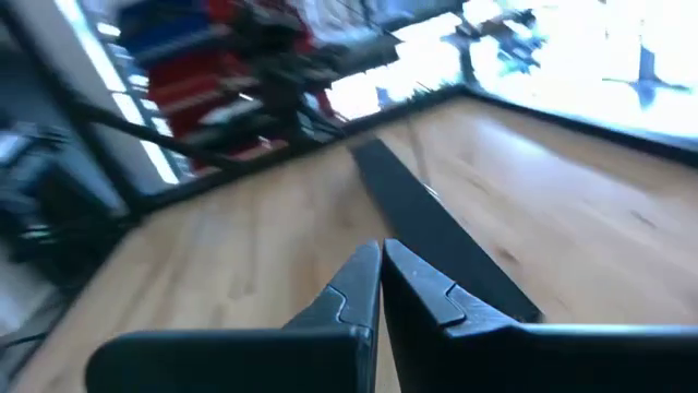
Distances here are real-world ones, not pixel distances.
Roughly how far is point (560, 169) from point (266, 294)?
352 mm

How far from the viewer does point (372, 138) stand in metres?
0.69

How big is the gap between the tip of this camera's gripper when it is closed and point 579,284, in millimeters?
227

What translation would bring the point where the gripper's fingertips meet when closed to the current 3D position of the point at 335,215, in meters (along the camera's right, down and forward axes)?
(-0.031, 0.005, 0.363)

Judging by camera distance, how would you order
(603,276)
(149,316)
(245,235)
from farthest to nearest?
(245,235), (149,316), (603,276)

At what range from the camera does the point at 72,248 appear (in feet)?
2.44

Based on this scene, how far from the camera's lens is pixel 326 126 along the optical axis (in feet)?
2.46

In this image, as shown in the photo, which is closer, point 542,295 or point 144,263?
point 542,295

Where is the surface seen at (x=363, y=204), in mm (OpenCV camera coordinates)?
(17, 9, 472)

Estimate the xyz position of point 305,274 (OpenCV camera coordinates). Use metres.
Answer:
(-0.048, 0.081, 0.378)

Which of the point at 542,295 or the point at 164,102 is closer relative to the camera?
the point at 542,295

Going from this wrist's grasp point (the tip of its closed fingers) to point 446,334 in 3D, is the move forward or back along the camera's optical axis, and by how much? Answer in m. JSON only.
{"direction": "back", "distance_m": 0.053}

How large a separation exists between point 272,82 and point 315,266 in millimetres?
280

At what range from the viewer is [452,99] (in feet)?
2.45

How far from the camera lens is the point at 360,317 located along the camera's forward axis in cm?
6.1

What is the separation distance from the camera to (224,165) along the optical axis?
744 millimetres

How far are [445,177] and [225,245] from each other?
31.6 cm

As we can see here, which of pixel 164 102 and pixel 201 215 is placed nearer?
pixel 201 215

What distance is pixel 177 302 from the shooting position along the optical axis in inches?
16.08

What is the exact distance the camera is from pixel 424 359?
66 mm

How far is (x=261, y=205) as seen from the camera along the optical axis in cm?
57.6

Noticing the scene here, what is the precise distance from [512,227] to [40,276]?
314.6cm

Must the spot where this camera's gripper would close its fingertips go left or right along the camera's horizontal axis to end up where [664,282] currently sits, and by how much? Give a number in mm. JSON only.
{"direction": "right", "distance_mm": 206}

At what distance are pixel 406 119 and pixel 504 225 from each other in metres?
0.43

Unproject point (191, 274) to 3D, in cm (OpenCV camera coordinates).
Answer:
(-20.6, 9.9, 45.6)

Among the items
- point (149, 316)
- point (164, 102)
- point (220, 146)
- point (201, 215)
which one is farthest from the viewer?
point (164, 102)
